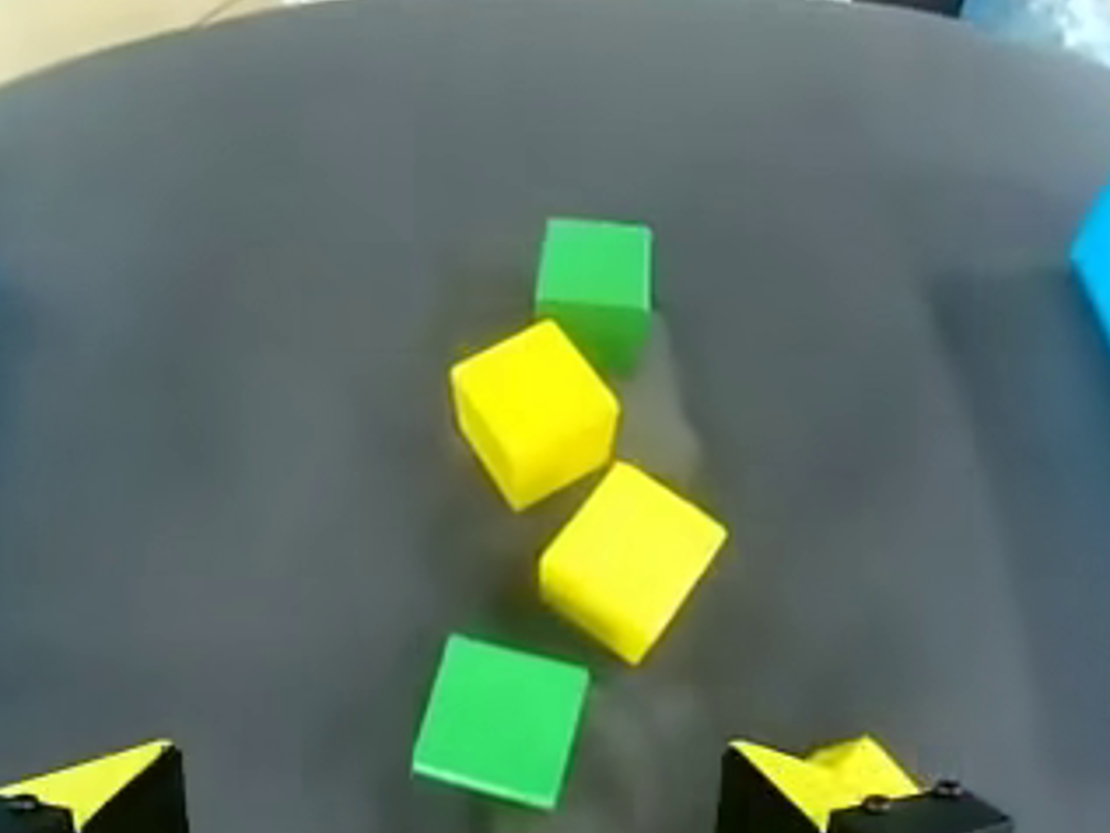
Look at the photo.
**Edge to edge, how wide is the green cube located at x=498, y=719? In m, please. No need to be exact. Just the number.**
0.03

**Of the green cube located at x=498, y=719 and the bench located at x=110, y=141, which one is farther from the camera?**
bench

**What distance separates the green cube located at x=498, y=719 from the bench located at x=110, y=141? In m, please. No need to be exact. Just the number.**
0.30

